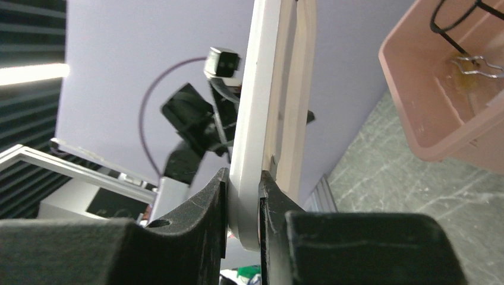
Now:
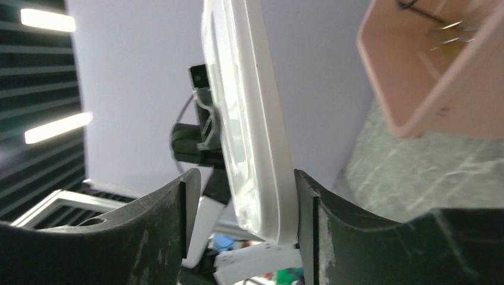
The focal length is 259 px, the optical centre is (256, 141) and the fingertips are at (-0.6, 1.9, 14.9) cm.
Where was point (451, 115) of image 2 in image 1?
[481, 147]
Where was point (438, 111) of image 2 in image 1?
[471, 140]
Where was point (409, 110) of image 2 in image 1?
[431, 134]
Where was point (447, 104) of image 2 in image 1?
[478, 137]
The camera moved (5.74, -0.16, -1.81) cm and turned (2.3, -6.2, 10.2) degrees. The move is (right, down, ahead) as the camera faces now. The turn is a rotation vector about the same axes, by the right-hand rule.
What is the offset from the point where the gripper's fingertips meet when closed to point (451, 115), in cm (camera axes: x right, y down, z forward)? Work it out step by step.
Match in image 1: (481, 147)
Lens distortion: small
Corrected for the turn = (481, 147) rotated by (-2.3, 6.2, -10.2) degrees = (533, 112)
Disparity in x = 533 - 451 = 82 px
Pixels from centre = 533 - 256 = 277 px
Depth = (focal length · move right - pixels from centre · move ahead) / disparity = (259 · 5.74 - 277 · (-1.81)) / 82 = (1486.66 - (-501.37)) / 82 = 1988.03 / 82 = 24.2 cm
Right of the camera ≈ 18.5 cm
Down from the camera ≈ -2.5 cm
From the fingertips = (right, down, depth) - fingertips = (18.5, -2.5, 24.2) - (-0.6, 1.9, 14.9) = (19.1, -4.4, 9.3) cm
Would the fingertips close on that exact spot? no
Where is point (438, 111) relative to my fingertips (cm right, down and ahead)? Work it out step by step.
Match in image 1: (471, 140)
Lens distortion: small
Corrected for the turn = (471, 140) rotated by (-2.3, 6.2, -10.2) degrees = (519, 106)
Disparity in x = 519 - 438 = 81 px
Pixels from centre = 519 - 256 = 263 px
Depth = (focal length · move right - pixels from centre · move ahead) / disparity = (259 · 5.74 - 263 · (-1.81)) / 81 = (1486.66 - (-476.03)) / 81 = 1962.69 / 81 = 24.2 cm
Right of the camera ≈ 17.2 cm
Down from the camera ≈ -2.8 cm
From the fingertips = (right, down, depth) - fingertips = (17.2, -2.8, 24.2) - (-0.6, 1.9, 14.9) = (17.8, -4.7, 9.3) cm
Would the fingertips close on that exact spot? no
